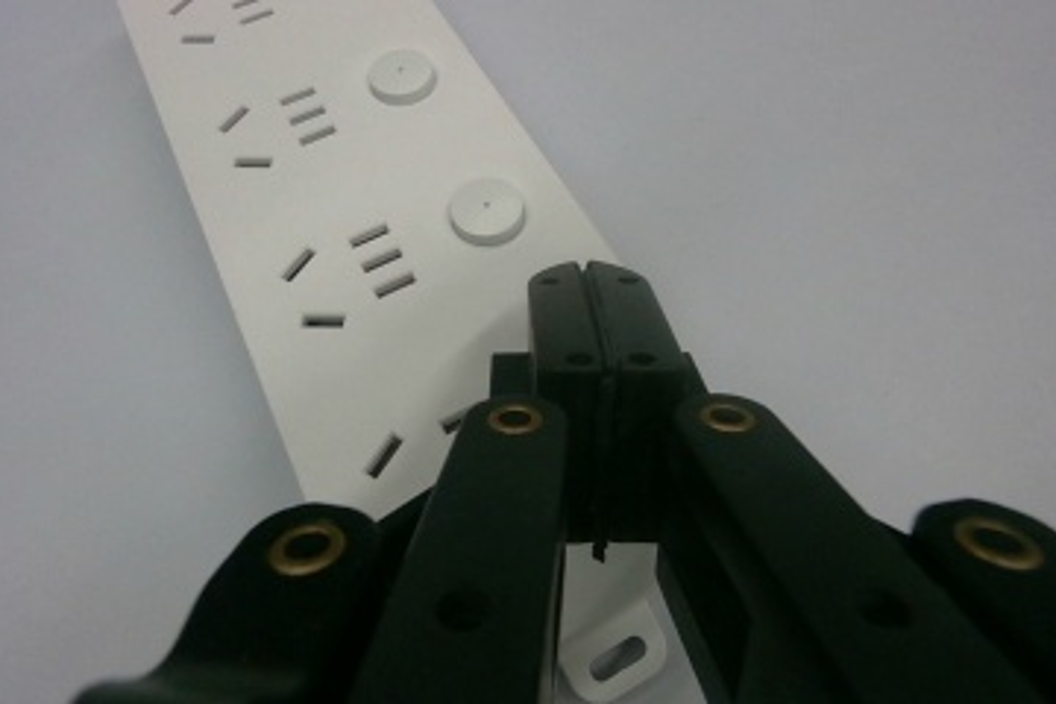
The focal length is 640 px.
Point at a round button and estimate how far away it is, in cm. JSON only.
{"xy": [403, 71], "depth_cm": 14.1}
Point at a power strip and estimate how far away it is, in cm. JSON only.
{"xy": [385, 206], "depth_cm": 12.8}
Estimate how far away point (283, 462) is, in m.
0.135
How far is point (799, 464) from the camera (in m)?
0.069
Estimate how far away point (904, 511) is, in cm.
13.0
